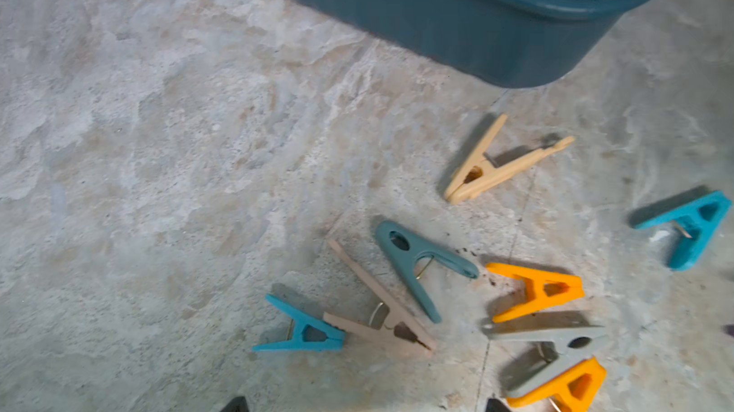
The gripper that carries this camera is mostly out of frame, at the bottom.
**Question:** What move in the plane perpendicular to the gripper's axis makes the tool tip face the blue peg near [405, 246] head-on in millimeters? Reply in plain English.
**Answer:** Shift it 23 mm to the right and 3 mm up.

**Question:** camera to the blue peg near [405, 246] distance pls
Use millimeters. Reply in plain English.
**Answer:** I'd estimate 173 mm.

**Question:** What is the depth gap between the gripper fingertips and the orange peg near [565, 284], along the approach direction only in millimeters? Reply in plain English.
**Answer:** Around 67 mm to go.

**Question:** To grab the orange peg near [565, 284], do I steer left or right? Reply in plain English.
**Answer:** That's right.

